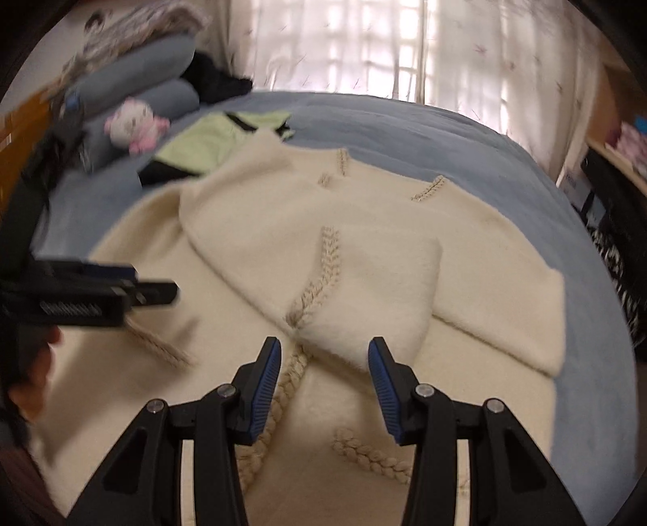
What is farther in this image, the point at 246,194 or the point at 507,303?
the point at 246,194

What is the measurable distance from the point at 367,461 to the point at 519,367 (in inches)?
6.55

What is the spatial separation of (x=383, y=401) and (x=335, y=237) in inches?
6.43

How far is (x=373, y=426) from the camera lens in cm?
14.8

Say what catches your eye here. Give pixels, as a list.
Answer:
- grey pillows [134, 89]

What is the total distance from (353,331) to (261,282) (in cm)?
9.9

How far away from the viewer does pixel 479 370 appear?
17.4 centimetres

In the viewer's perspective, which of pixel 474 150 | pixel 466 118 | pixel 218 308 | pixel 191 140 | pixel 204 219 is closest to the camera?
pixel 218 308

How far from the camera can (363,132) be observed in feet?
1.751

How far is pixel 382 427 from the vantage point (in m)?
0.148

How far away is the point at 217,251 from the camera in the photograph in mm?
238

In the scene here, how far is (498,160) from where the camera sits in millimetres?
512

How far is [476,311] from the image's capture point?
0.695 feet

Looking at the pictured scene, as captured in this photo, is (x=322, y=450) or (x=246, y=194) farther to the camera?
(x=246, y=194)

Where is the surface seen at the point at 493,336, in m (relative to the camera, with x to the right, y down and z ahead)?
(0.163, 0.055, 0.194)

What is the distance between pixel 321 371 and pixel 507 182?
0.581 m

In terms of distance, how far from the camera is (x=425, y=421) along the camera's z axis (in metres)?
0.063

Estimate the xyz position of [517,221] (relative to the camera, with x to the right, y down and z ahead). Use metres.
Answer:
(0.345, -0.102, 0.335)
